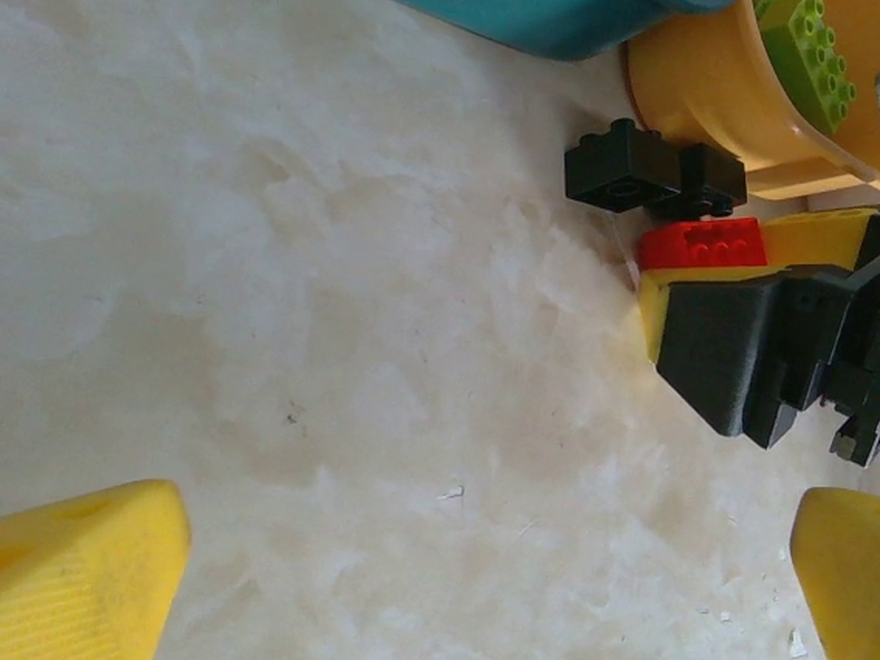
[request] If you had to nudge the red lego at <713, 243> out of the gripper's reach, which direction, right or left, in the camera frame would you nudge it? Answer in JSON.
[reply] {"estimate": "right"}
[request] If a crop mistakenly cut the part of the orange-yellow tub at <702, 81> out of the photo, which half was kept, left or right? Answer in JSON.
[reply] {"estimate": "left"}
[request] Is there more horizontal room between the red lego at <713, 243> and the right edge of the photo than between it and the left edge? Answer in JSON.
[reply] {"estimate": "no"}
